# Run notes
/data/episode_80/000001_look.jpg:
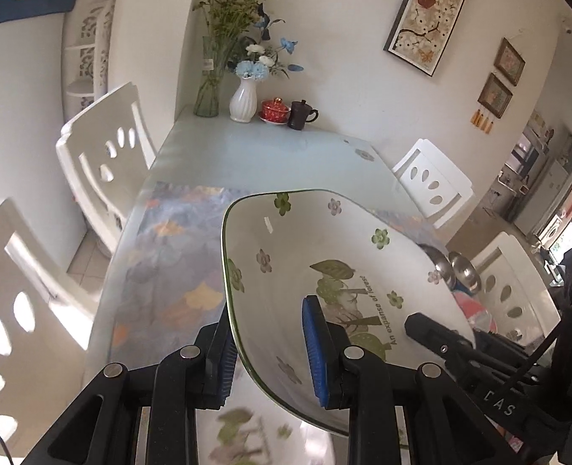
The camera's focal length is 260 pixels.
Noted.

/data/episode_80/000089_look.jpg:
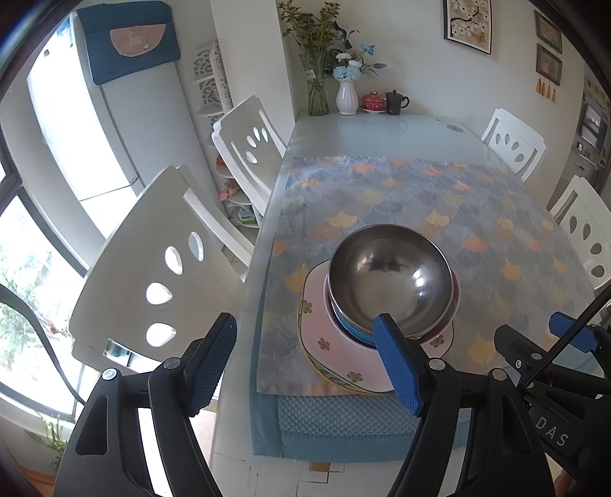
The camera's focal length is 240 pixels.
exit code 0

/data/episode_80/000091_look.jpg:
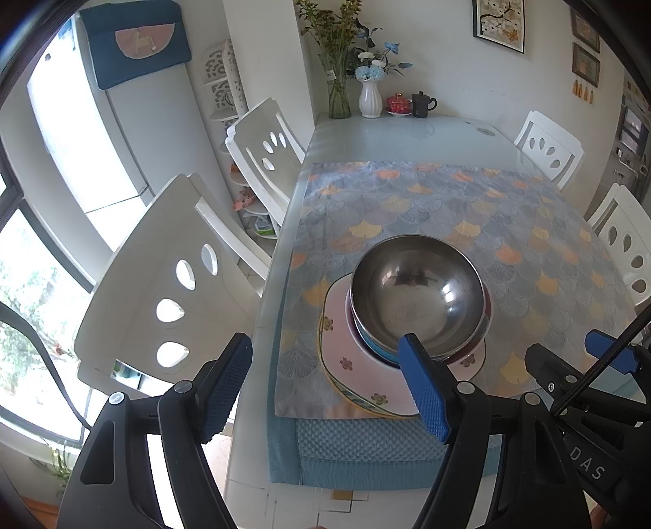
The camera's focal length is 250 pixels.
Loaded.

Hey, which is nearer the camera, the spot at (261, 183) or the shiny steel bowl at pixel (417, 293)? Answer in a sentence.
When the spot at (261, 183) and the shiny steel bowl at pixel (417, 293) are compared by distance to the camera, the closer is the shiny steel bowl at pixel (417, 293).

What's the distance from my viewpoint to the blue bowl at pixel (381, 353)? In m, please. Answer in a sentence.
The blue bowl at pixel (381, 353) appears at a camera distance of 0.188 meters.

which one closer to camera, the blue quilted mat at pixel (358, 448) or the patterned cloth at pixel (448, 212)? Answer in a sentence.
Of the patterned cloth at pixel (448, 212) and the blue quilted mat at pixel (358, 448), the one nearer the lens is the blue quilted mat.

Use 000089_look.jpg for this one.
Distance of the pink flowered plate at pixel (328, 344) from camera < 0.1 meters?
no

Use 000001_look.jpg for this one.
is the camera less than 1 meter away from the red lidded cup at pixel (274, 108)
yes

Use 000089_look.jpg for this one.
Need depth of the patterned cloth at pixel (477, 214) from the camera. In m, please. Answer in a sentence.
Along the camera's viewing axis, the patterned cloth at pixel (477, 214) is 0.408 meters out.

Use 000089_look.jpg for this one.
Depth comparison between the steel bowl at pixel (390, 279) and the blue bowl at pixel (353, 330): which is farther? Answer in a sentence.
Depth comparison of the steel bowl at pixel (390, 279) and the blue bowl at pixel (353, 330): the farther is the steel bowl.

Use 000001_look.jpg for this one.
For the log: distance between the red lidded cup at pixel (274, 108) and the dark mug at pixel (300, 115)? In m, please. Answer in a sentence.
The Euclidean distance from the red lidded cup at pixel (274, 108) to the dark mug at pixel (300, 115) measures 0.104 meters.

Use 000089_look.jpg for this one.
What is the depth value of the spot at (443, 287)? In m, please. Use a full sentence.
The camera's distance to the spot at (443, 287) comes out to 0.191 meters.

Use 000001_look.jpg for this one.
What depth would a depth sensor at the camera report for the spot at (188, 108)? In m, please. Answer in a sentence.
The distance between the lens and the spot at (188, 108) is 0.792 meters.

